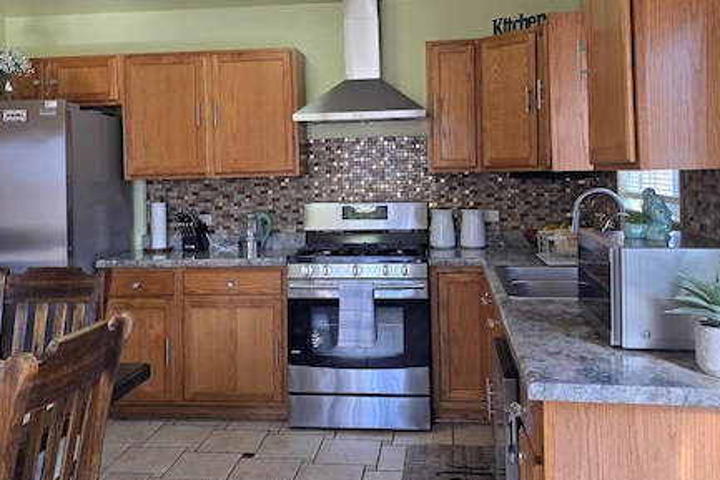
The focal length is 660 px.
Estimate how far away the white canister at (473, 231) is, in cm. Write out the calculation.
Opposite edges: (473, 208), (473, 249)
Real size ≈ 25.2 cm
Apparent size = 249 - 208 = 41 px
Distance from the camera = focal length * real size / apparent size = 660 * 25.2 / 41 = 405.7 cm
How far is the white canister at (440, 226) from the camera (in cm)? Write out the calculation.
Opposite edges: (441, 207), (442, 249)
Real size ≈ 25.7 cm
Apparent size = sqrt((442 - 441)^2 + (249 - 207)^2) = 42 px
Distance from the camera = focal length * real size / apparent size = 660 * 25.7 / 42 = 403.9 cm
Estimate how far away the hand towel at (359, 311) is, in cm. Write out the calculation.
Opposite edges: (357, 281), (356, 349)
Real size ≈ 37.1 cm
Apparent size = sqrt((357 - 356)^2 + (349 - 281)^2) = 68 px
Distance from the camera = focal length * real size / apparent size = 660 * 37.1 / 68 = 360.1 cm
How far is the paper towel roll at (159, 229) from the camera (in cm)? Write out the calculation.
Opposite edges: (158, 201), (159, 250)
Real size ≈ 31.7 cm
Apparent size = sqrt((159 - 158)^2 + (250 - 201)^2) = 49 px
Distance from the camera = focal length * real size / apparent size = 660 * 31.7 / 49 = 427.0 cm
